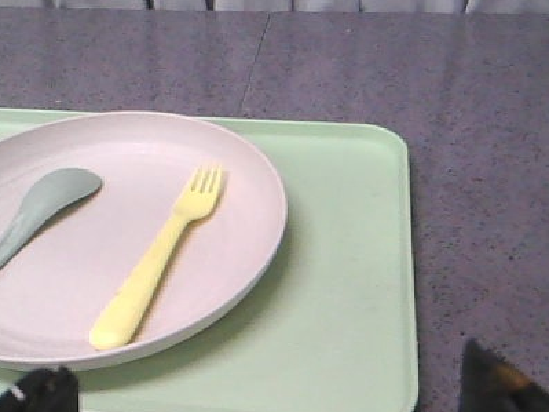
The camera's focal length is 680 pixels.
point (350, 317) z-depth = 35.9 centimeters.
point (43, 236) z-depth = 41.3 centimeters.
point (91, 25) z-depth = 67.6 centimeters.
point (88, 186) z-depth = 44.2 centimeters.
point (280, 295) z-depth = 37.3 centimeters.
point (136, 330) z-depth = 35.3 centimeters.
point (339, 378) camera distance = 32.7 centimeters.
